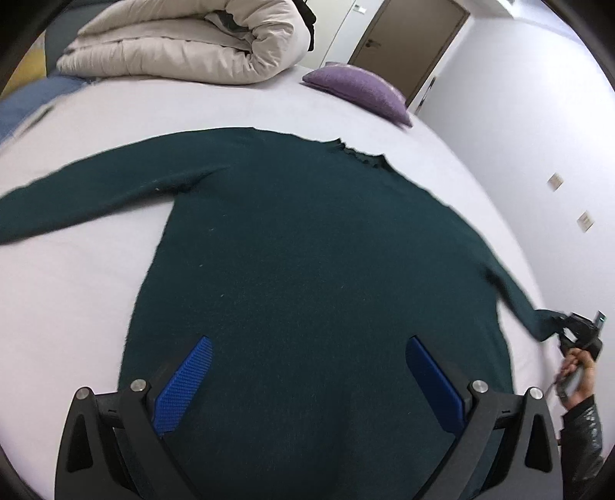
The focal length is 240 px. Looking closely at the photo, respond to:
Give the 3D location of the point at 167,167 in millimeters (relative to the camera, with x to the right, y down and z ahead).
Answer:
(-157, -111, 213)

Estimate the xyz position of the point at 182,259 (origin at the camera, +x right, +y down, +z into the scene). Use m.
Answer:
(-0.099, -0.006, 0.168)

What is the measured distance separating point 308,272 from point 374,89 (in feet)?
2.63

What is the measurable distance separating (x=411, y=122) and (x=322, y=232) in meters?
0.76

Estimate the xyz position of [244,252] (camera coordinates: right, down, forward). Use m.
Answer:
(-0.053, -0.012, 0.191)

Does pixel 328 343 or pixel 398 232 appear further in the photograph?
pixel 398 232

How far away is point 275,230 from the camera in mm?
215

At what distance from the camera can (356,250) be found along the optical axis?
0.785 ft

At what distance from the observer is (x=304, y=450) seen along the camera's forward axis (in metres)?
0.12

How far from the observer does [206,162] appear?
0.772ft

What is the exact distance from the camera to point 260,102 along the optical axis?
42.5 centimetres

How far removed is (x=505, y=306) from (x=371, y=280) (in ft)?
1.14

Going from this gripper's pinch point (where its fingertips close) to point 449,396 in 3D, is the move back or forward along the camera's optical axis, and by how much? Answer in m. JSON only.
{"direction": "back", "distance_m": 0.063}

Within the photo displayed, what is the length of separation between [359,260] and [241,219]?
0.12 metres

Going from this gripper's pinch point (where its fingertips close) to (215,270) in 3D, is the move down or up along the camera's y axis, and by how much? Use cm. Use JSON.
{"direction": "up", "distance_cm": 3.2}

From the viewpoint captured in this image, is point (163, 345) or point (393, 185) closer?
point (163, 345)

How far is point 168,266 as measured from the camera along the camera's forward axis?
161 mm

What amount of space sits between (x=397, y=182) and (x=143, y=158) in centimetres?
39.7

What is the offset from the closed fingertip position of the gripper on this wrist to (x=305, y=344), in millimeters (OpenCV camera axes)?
(-2, 22, 37)

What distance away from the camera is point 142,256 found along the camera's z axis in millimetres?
167

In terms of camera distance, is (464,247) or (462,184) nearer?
(464,247)

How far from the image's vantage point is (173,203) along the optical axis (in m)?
0.21

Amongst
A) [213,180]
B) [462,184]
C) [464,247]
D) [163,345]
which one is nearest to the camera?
[163,345]

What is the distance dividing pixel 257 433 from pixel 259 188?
22.4cm

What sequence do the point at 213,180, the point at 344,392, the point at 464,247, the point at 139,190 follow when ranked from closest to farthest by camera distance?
the point at 344,392
the point at 139,190
the point at 213,180
the point at 464,247

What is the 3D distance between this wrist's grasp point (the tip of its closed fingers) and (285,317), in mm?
46

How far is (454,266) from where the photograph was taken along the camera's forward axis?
0.979 ft
